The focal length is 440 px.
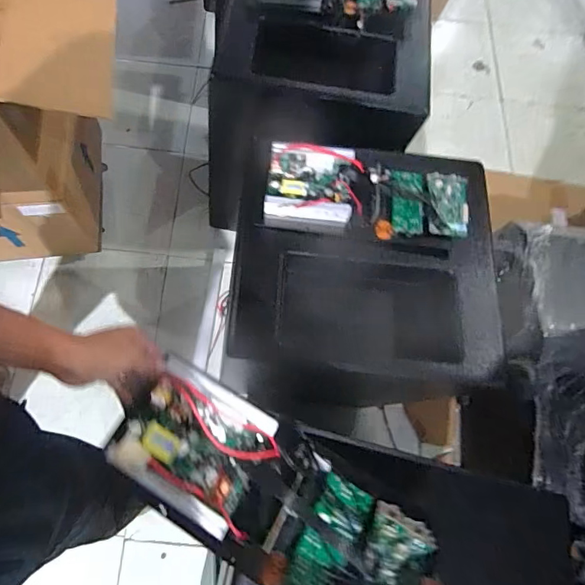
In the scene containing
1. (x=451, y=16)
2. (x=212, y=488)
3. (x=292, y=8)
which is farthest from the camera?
(x=451, y=16)

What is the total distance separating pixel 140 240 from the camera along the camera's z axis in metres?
1.388

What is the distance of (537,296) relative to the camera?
3.914ft

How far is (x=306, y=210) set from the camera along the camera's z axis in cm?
69.9

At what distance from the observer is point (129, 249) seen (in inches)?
53.80

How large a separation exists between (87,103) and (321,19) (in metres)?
0.499

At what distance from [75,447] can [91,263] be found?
2.630 feet

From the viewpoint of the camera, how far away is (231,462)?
46.7 centimetres

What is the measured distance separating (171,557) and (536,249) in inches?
48.17

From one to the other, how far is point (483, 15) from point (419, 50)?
4.305 ft

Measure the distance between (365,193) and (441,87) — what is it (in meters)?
1.258

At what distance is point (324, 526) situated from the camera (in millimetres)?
451

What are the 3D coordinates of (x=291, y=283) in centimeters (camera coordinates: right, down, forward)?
(-1.0, -1.9, 75.0)

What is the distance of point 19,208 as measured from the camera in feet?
3.039

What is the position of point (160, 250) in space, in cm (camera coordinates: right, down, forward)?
(-44.1, -14.2, 138.8)

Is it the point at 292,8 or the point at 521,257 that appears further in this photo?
the point at 521,257

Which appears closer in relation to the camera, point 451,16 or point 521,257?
point 521,257

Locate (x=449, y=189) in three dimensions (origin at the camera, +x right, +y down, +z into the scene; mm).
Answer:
(244, -171, 746)

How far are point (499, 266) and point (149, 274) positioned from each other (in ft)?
3.273

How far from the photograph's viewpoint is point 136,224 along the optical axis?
1.406 meters

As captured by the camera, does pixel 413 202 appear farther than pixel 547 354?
No

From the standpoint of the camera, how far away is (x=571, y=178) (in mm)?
1750

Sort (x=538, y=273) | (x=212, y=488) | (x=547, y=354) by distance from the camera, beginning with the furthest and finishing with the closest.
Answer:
1. (x=538, y=273)
2. (x=547, y=354)
3. (x=212, y=488)
